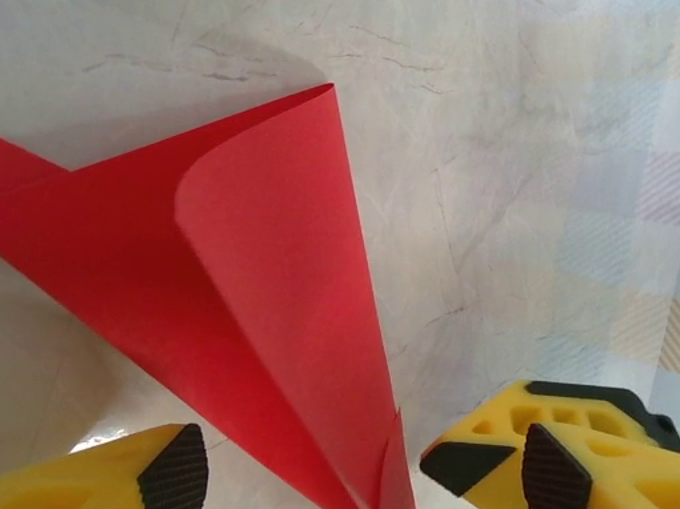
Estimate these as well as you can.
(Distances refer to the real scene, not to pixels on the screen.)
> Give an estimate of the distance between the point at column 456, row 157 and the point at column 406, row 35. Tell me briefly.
Somewhere around 5 centimetres.
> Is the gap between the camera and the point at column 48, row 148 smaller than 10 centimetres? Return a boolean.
True
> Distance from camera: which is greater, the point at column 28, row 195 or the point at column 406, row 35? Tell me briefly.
The point at column 406, row 35.
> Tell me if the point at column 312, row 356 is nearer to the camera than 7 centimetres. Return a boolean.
False
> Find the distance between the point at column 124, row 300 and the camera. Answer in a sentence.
The camera is 9 centimetres from the point at column 124, row 300.
